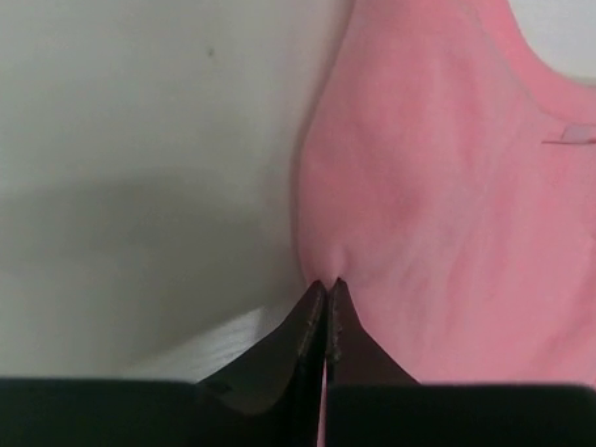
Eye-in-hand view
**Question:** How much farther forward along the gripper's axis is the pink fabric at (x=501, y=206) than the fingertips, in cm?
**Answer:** About 4.6cm.

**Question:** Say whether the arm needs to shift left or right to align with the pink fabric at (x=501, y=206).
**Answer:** Right, judging by the image.

